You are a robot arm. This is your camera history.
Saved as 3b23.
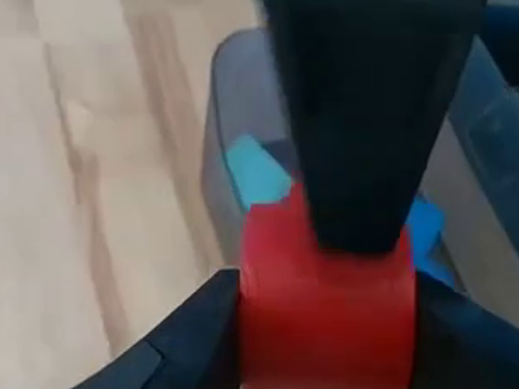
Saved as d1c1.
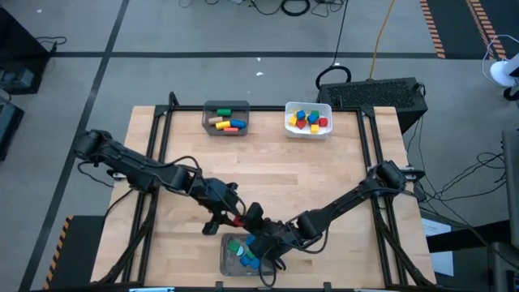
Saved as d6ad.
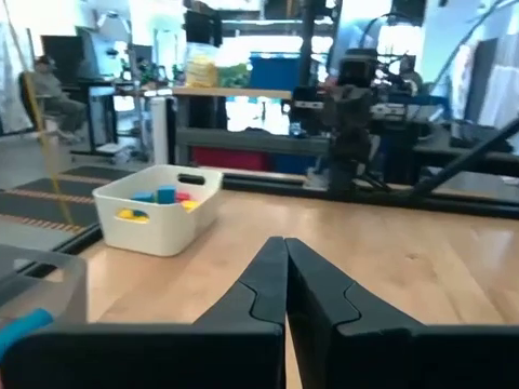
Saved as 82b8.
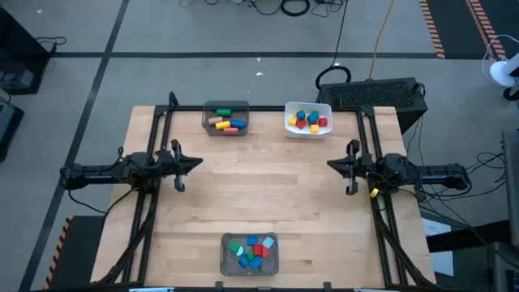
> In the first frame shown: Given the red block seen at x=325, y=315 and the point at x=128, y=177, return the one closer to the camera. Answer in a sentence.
Comparing the red block seen at x=325, y=315 with the point at x=128, y=177, the nearer to the camera is the red block seen at x=325, y=315.
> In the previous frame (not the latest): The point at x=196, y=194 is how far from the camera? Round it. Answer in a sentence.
The distance from the camera to the point at x=196, y=194 comes out to 0.65 m.
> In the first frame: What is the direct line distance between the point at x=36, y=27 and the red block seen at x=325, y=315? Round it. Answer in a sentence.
The distance from the point at x=36, y=27 to the red block seen at x=325, y=315 is 0.28 m.
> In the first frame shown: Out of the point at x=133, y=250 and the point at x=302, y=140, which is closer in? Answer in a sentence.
In the comparison between the point at x=133, y=250 and the point at x=302, y=140, the closer to the camera is the point at x=302, y=140.
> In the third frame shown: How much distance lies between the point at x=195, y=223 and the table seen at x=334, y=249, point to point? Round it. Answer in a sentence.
A string stretched from the point at x=195, y=223 to the table seen at x=334, y=249 would measure 0.22 m.
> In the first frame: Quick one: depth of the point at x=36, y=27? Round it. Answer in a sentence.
The point at x=36, y=27 lies at roughly 0.31 m from the camera.
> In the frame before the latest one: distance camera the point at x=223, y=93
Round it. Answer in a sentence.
The range from the camera to the point at x=223, y=93 is 2.39 m.
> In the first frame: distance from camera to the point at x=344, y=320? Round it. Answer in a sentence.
Seen from the camera, the point at x=344, y=320 lies at a depth of 0.09 m.
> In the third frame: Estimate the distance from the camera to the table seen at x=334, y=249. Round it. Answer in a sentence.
The table seen at x=334, y=249 has a depth from the camera of 0.54 m.
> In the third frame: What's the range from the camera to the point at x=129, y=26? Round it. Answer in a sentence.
The range from the camera to the point at x=129, y=26 is 4.53 m.
